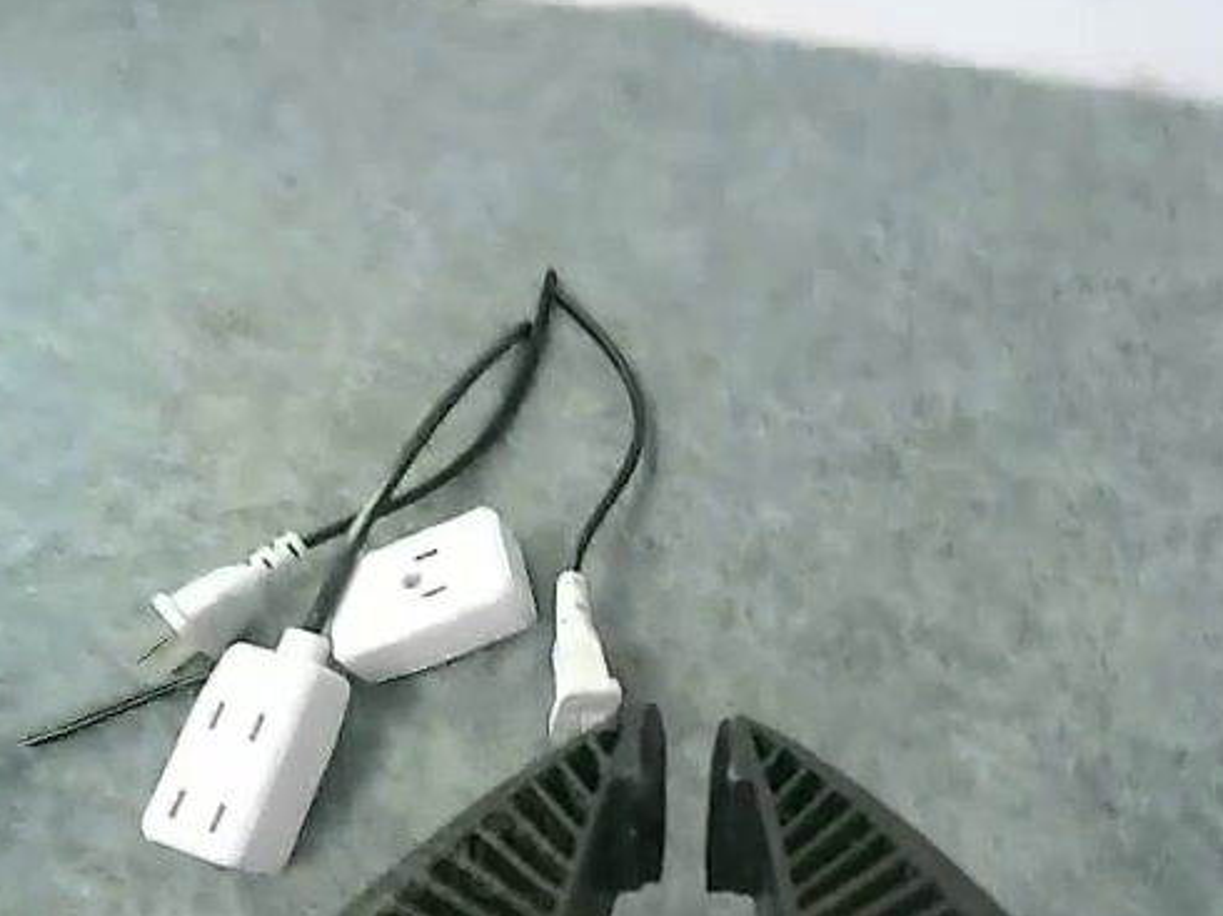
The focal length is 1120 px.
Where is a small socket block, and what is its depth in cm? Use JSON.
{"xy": [430, 592], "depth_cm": 28.6}
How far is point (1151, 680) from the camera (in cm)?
26.8
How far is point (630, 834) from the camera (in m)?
0.12
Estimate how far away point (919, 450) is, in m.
0.32
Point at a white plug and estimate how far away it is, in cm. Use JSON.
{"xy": [580, 672], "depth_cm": 26.9}
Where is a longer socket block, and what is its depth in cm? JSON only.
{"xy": [245, 747], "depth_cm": 26.2}
